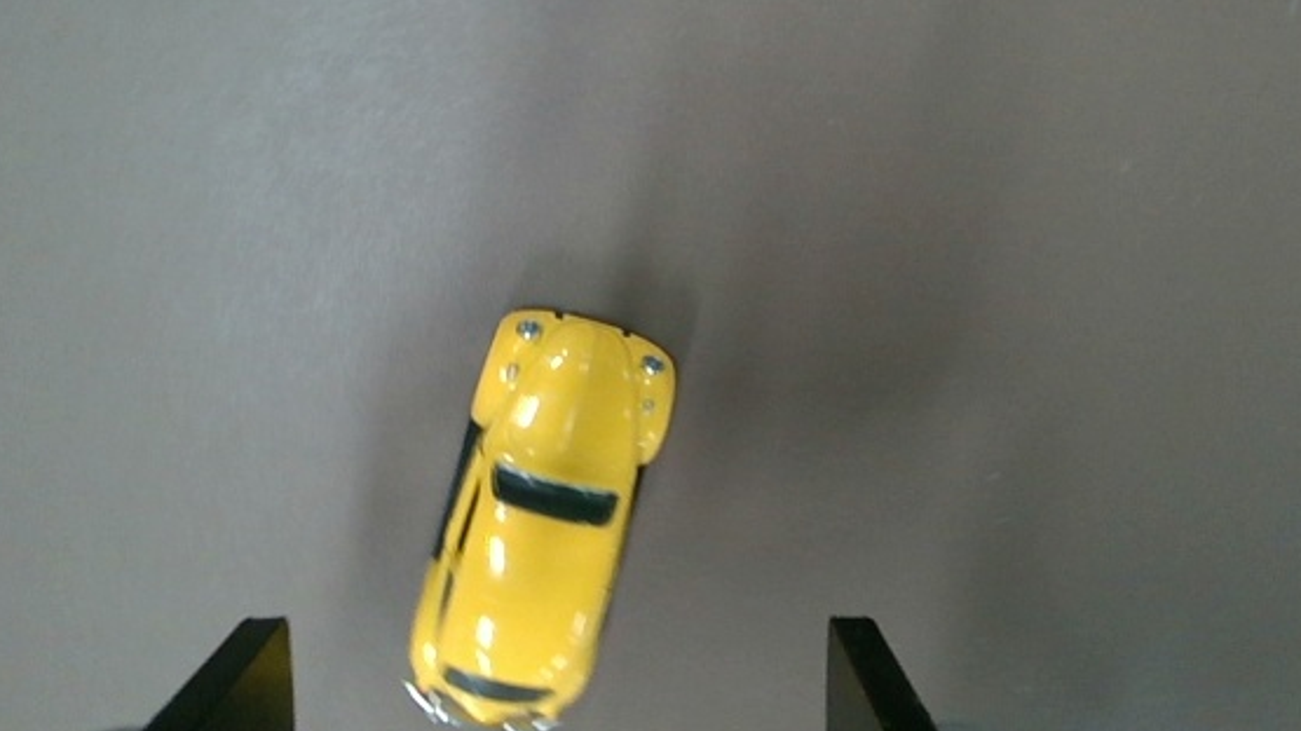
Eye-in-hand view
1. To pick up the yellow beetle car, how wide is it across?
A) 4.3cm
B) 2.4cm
A) 4.3cm
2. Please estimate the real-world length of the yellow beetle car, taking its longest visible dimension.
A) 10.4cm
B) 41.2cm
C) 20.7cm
A) 10.4cm
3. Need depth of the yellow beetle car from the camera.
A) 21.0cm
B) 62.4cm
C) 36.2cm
A) 21.0cm
